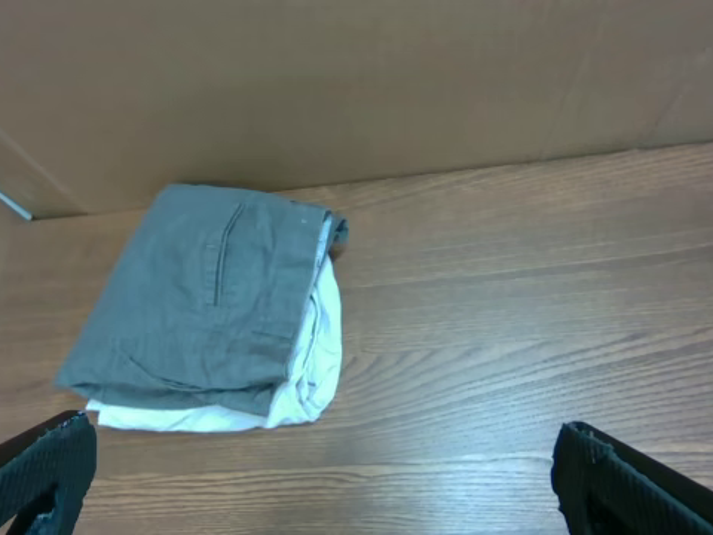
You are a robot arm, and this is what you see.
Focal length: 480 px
depth reading for the brown cardboard wall @ (340,82): 21.0 inches
point (502,314) camera range: 23.4 inches
farther object (point (173,403) | point (658,138)): point (658,138)
camera distance point (620,196) minus point (430,489): 5.6 inches
point (135,170) depth (from camera): 25.0 inches
